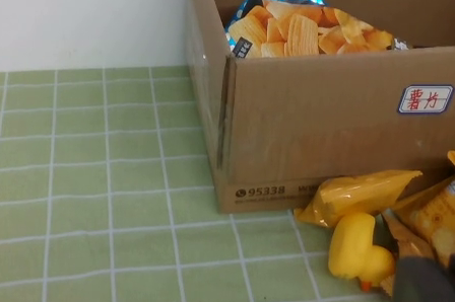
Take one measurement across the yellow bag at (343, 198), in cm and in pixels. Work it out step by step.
Real size ≈ 10.5 cm
Edges: (295, 215), (421, 173)
Apparent size = √((421 − 295)² + (215 − 173)²) = 133 px
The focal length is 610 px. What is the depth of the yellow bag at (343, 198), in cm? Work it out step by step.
Distance from the camera = focal length × real size ÷ apparent size = 610 × 10.5 ÷ 133 = 48.2 cm
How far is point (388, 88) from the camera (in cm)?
42.4
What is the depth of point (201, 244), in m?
0.476
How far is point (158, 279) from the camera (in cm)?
44.9
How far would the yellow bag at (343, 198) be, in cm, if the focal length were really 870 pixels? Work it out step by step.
Distance from the camera = focal length × real size ÷ apparent size = 870 × 10.5 ÷ 133 = 68.7 cm
